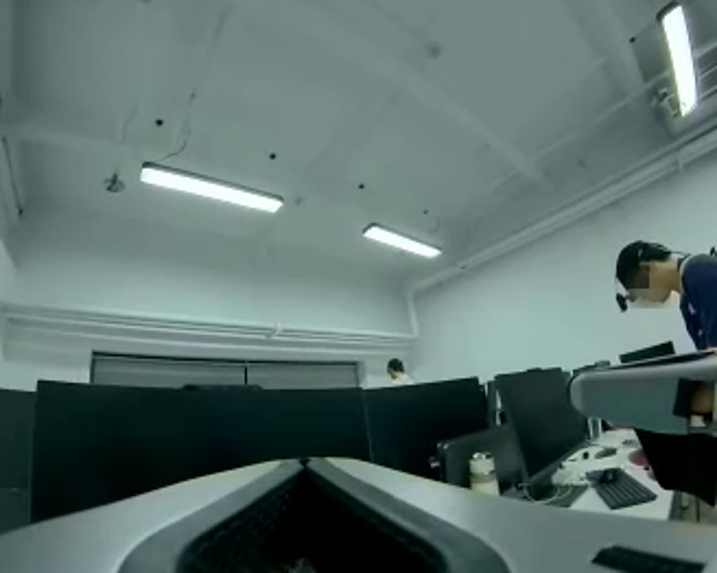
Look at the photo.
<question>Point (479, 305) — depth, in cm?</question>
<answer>About 439.8 cm.</answer>
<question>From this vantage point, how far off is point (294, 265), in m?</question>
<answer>Estimated at 4.210 m.</answer>
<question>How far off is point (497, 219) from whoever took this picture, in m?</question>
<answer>4.308 m or so.</answer>
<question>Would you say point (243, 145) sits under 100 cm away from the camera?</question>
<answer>No</answer>
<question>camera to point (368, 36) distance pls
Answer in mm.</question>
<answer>Somewhere near 2060 mm.</answer>
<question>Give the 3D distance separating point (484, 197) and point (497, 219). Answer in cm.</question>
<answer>41.9 cm or so.</answer>
